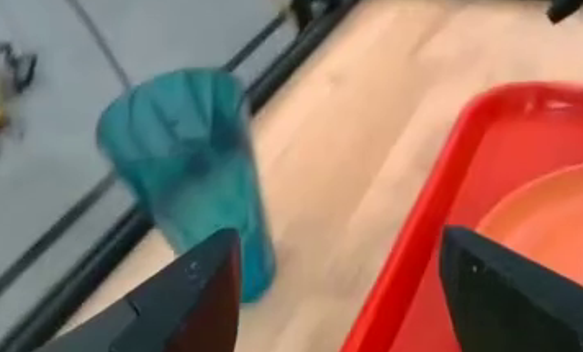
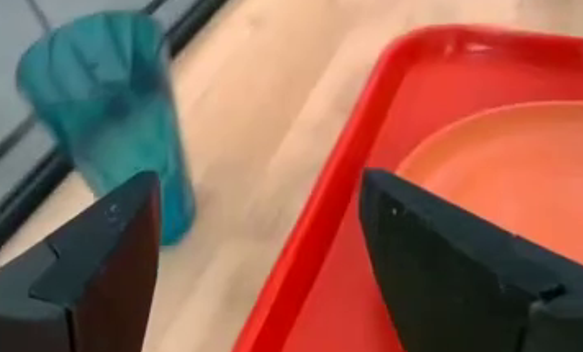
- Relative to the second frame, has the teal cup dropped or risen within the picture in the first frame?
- Dropped
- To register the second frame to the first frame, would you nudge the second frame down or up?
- Down
